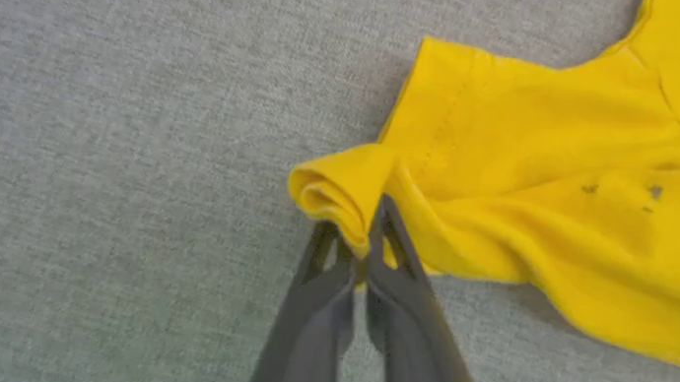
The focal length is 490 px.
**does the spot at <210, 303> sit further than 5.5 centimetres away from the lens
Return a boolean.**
true

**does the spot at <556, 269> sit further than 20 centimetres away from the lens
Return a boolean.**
false

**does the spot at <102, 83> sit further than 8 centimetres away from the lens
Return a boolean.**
true

